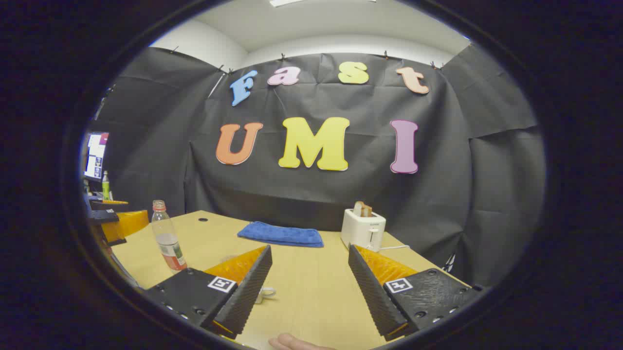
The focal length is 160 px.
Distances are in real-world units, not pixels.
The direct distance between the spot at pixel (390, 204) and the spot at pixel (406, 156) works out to 275 mm.
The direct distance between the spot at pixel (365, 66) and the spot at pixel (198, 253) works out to 1498 mm.
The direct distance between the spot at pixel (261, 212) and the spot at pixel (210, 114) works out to 975 mm.
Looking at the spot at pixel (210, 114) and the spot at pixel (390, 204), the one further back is the spot at pixel (210, 114).
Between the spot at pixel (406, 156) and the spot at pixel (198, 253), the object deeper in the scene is the spot at pixel (406, 156).
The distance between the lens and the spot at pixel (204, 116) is 964 mm.
